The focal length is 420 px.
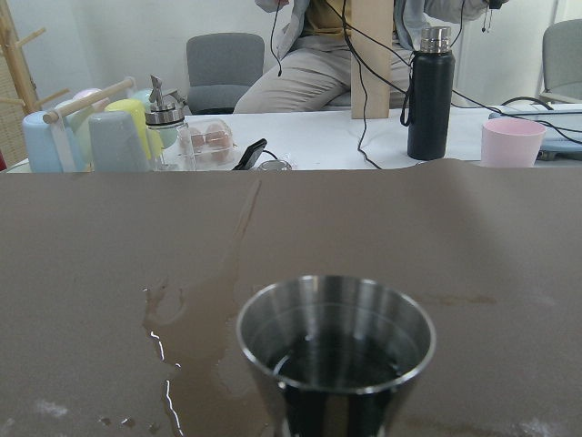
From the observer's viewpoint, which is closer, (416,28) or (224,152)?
(224,152)

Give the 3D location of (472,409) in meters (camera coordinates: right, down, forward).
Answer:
(0.093, 0.097, 0.217)

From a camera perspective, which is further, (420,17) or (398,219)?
(420,17)

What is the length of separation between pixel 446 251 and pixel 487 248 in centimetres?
3.3

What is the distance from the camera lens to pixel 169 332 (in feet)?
0.920

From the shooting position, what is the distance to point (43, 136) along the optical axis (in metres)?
0.575

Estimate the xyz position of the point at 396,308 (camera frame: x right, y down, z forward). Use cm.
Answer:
(5.3, 4.4, 21.5)

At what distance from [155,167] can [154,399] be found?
1.356 ft

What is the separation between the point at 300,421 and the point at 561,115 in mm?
961

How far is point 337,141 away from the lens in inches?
36.44

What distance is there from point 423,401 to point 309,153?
69.2 cm

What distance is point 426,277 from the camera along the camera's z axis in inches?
12.44

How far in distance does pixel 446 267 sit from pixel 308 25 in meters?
1.313

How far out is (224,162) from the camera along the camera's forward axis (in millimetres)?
840

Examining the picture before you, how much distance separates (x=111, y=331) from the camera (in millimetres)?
285

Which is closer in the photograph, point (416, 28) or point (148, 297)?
point (148, 297)

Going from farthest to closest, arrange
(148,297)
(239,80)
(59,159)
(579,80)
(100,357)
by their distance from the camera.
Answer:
(239,80), (579,80), (59,159), (148,297), (100,357)

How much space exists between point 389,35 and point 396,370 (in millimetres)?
938

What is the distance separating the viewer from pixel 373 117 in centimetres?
106.7

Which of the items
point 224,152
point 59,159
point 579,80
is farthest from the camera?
point 579,80

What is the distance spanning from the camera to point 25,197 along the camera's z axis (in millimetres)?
496

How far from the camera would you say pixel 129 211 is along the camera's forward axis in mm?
444

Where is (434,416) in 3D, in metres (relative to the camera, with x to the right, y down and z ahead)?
(0.073, 0.100, 0.215)
